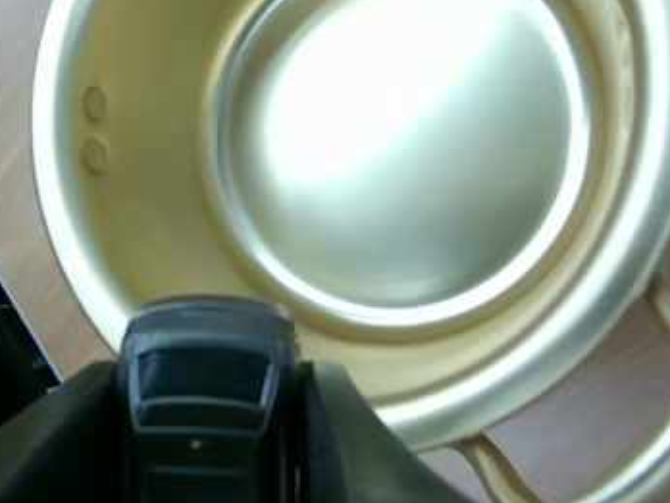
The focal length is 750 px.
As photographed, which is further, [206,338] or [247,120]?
[247,120]

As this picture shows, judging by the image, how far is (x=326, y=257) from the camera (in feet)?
0.731

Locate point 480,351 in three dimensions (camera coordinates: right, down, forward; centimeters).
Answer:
(3.1, 2.1, 16.6)

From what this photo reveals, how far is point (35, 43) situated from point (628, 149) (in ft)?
0.766

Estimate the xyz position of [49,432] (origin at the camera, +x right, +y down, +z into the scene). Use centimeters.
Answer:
(-3.4, 2.1, 8.9)

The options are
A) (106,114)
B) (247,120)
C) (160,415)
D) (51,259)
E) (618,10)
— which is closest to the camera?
(160,415)

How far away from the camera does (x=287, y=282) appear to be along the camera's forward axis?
0.738 ft

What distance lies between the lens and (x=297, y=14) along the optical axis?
0.723 feet

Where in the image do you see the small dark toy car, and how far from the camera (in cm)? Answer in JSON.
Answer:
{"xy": [208, 450], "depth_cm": 9.9}

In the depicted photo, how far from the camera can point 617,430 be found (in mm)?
219

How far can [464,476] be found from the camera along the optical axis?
234mm

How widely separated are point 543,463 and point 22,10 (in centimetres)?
25.4

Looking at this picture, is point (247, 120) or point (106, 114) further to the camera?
point (247, 120)

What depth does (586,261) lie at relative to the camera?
0.152m

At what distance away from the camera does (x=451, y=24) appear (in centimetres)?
21.1

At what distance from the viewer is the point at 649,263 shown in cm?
14.6

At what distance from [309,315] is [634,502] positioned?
10.6cm

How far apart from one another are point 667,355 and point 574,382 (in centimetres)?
2.6
